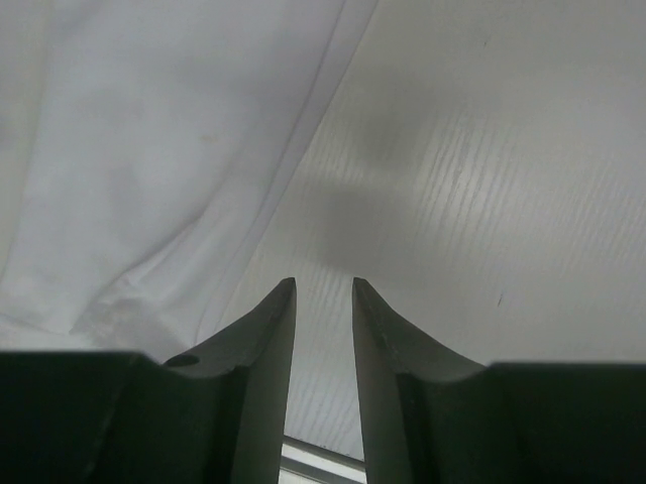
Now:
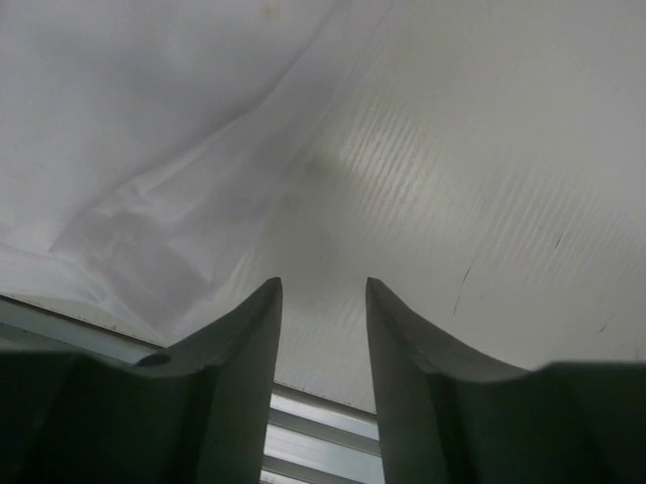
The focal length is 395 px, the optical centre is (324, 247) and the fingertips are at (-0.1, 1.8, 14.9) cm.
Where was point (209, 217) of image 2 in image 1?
[187, 293]
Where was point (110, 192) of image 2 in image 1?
[110, 284]
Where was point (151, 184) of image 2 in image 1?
[140, 275]
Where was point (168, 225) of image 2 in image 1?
[156, 304]
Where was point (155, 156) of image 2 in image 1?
[142, 253]
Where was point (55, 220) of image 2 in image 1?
[71, 310]
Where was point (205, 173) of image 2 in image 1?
[181, 259]
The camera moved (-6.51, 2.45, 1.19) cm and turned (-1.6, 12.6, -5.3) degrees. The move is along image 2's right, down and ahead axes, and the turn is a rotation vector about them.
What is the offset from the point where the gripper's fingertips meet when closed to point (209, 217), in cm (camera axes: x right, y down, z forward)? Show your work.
Same point in image 1: (187, 293)
Lens distortion: small
With the camera's turn undone = (187, 293) rotated by (1.6, -12.6, 5.3) degrees = (77, 268)
Shift in x = 77 - 209 = -132 px
Pixels from centre = 77 - 324 = -247 px
Depth = (focal length * move right - pixels from centre * move ahead) / shift = (395 * (-6.51) - (-247) * 1.19) / (-132) = (-2571.45 - (-293.93)) / (-132) = -2277.52 / (-132) = 17.3 cm
Right of the camera = (x - centre x) * depth / focal length = (209 - 324) * 17.3 / 395 = -5.0 cm
Down from the camera = (y - centre y) * depth / focal length = (217 - 247) * 17.3 / 395 = -1.3 cm
From the fingertips = (right, down, depth) - fingertips = (-5.0, -1.3, 17.3) - (-0.1, 1.8, 14.9) = (-4.9, -3.1, 2.4) cm
Between the fingers? no
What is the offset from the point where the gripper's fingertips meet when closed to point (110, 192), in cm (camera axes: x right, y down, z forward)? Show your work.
Same point in image 1: (110, 284)
Lens distortion: small
With the camera's turn undone = (110, 284) rotated by (1.6, -12.6, 5.3) degrees = (-22, 250)
Shift in x = -22 - 110 = -132 px
Pixels from centre = -22 - 324 = -346 px
Depth = (focal length * move right - pixels from centre * move ahead) / shift = (395 * (-6.51) - (-346) * 1.19) / (-132) = (-2571.45 - (-411.74)) / (-132) = -2159.71 / (-132) = 16.4 cm
Right of the camera = (x - centre x) * depth / focal length = (110 - 324) * 16.4 / 395 = -8.9 cm
Down from the camera = (y - centre y) * depth / focal length = (192 - 247) * 16.4 / 395 = -2.3 cm
From the fingertips = (right, down, depth) - fingertips = (-8.9, -2.3, 16.4) - (-0.1, 1.8, 14.9) = (-8.8, -4.1, 1.5) cm
Between the fingers? no
